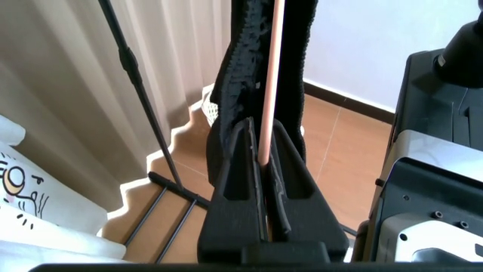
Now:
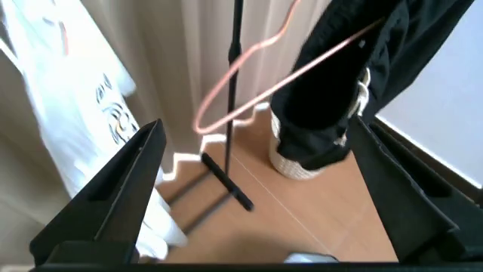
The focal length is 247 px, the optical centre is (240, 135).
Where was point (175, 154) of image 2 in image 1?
[121, 186]
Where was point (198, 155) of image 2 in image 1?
[147, 177]
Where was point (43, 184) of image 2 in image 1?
out of view
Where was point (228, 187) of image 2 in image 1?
[186, 198]
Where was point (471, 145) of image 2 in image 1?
[387, 81]
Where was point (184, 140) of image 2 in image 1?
[126, 169]
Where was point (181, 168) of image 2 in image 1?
[132, 197]
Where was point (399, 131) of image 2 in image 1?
[328, 88]
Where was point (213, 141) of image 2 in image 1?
[158, 158]
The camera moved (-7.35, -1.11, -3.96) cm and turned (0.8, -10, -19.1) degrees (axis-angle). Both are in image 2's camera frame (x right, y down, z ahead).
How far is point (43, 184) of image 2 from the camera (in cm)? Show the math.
Match in image 1: out of view, so can't triangulate
Depth by eye ≈ 72.6 cm
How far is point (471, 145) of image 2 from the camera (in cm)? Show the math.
Match in image 1: (387, 81)
Lens distortion: small
With the camera's turn undone = (387, 81) rotated by (-0.8, 10, 19.1) degrees = (463, 143)
Shift in x = 463 - 471 = -8 px, too small to triangulate
Depth by eye ≈ 114.7 cm
